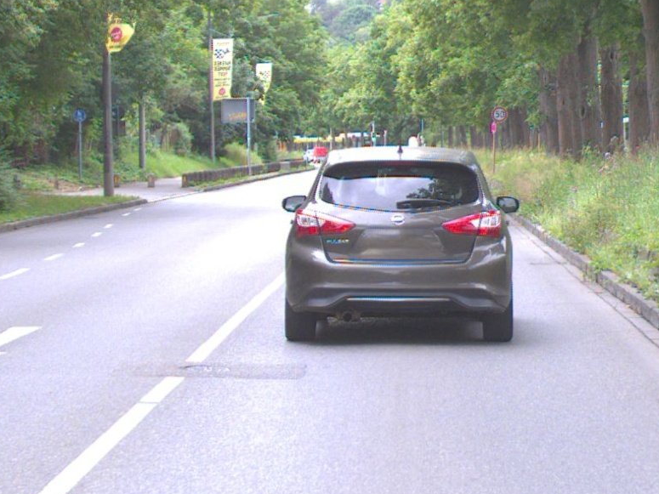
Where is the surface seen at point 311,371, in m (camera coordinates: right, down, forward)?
(-0.12, 0.83, 19.49)

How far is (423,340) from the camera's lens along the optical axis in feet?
73.9

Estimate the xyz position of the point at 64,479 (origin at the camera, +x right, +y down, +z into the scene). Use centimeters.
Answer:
(-119, 104, 1322)

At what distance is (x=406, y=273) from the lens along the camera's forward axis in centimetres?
2134

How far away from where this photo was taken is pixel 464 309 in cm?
2137

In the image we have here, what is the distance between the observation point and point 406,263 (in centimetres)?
2125

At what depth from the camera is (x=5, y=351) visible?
21270 mm

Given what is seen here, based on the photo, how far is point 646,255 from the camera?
1277 inches

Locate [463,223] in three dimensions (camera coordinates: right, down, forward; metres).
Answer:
(0.99, -0.17, 21.49)

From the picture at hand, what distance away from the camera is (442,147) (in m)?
22.7

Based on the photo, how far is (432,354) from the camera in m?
21.2

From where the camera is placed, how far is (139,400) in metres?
17.3
